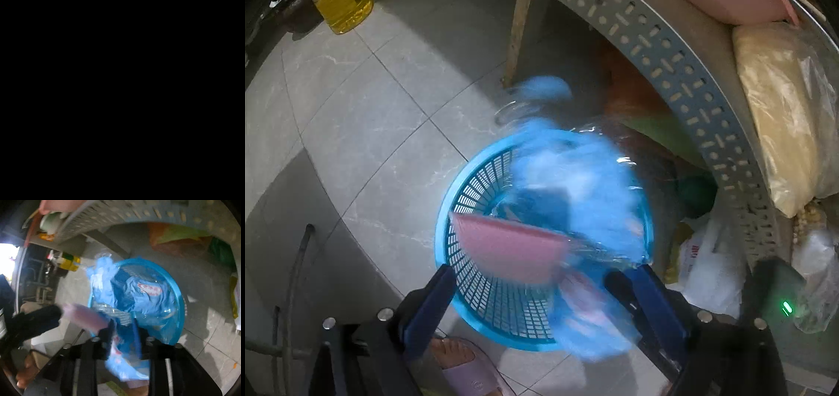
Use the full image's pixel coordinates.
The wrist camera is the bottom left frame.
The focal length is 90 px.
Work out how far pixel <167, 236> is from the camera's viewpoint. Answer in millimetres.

266 millimetres

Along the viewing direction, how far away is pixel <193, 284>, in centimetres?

31.1 centimetres

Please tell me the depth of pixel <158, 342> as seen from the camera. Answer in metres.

0.079 metres

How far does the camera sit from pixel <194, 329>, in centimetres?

29.3 centimetres

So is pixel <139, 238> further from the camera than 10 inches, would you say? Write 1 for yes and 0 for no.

1

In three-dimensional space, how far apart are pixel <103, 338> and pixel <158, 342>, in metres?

0.057 metres

